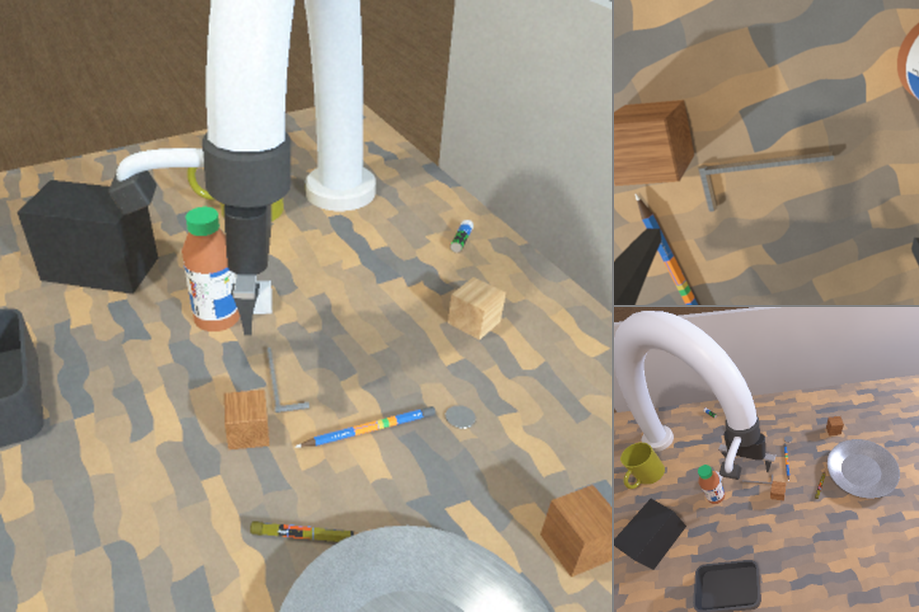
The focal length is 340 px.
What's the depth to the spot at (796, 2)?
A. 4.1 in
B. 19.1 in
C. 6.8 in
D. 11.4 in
C.
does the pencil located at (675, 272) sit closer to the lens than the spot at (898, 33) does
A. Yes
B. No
B.
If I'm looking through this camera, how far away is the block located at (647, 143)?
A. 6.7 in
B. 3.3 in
A.
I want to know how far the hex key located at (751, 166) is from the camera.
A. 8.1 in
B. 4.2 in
A.
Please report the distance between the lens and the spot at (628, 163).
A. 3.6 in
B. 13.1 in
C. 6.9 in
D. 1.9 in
C.
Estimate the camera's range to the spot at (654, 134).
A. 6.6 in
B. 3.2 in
A.
